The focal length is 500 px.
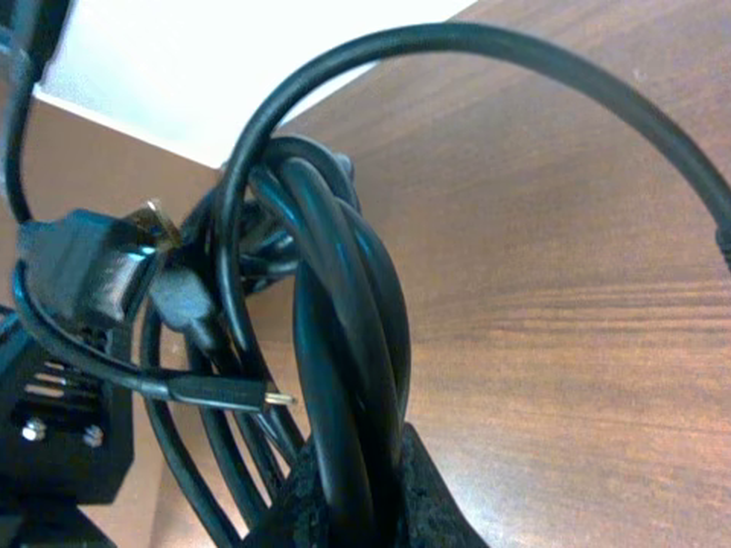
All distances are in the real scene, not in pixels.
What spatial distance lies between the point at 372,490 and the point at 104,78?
98.0 cm

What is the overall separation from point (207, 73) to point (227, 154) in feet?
0.91

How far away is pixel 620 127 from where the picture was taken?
1.382ft

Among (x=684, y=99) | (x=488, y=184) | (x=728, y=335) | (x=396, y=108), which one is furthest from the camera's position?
(x=396, y=108)

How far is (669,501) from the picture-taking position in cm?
33.1

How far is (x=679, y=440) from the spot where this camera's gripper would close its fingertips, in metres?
0.33

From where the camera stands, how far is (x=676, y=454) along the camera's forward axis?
0.33m

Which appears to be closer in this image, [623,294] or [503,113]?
[623,294]

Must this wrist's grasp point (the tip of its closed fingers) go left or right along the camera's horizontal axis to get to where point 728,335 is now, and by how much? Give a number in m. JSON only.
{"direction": "right", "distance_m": 0.244}

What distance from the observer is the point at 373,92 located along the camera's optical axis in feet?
2.38

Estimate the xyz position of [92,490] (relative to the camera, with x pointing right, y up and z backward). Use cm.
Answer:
(-9.9, -7.8, -17.9)

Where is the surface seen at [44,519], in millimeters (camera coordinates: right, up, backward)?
(-103, -79, -160)

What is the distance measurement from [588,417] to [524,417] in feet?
0.19

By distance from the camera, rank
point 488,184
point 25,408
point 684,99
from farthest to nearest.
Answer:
point 488,184
point 684,99
point 25,408

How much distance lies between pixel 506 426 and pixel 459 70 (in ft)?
1.36

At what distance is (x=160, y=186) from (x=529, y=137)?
830 mm

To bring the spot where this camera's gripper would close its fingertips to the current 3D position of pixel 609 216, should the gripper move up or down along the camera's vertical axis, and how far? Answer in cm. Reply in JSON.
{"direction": "up", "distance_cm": 8.3}

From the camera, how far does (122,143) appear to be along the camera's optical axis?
102.5 cm

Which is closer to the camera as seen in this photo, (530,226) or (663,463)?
(663,463)

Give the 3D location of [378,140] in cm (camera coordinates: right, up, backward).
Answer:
(1.8, 18.7, -69.1)

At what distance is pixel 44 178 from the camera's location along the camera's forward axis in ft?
3.03

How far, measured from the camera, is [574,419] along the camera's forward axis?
393 millimetres

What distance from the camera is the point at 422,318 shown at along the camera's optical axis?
54.6 cm

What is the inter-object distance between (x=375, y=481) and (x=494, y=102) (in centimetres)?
53.7

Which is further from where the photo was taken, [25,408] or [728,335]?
[728,335]

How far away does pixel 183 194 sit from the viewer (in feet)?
3.58

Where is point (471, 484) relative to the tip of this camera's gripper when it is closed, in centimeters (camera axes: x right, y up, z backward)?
(9.5, -15.9, -35.6)
